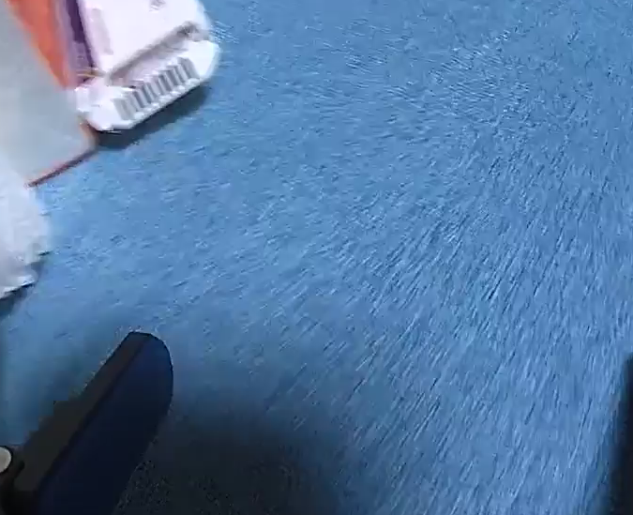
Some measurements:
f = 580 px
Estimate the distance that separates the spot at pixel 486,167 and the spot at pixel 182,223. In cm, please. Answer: That's roughly 7.8 centimeters.
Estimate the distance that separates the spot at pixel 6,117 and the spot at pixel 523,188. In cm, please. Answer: That's roughly 13.4 centimeters.
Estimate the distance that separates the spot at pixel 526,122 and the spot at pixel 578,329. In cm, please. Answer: That's roughly 5.9 centimeters.
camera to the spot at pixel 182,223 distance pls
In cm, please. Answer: Looks like 14.5 centimeters.
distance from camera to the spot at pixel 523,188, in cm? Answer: Depth: 13.3 centimeters.
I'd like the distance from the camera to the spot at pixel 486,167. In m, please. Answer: Looks like 0.138 meters.
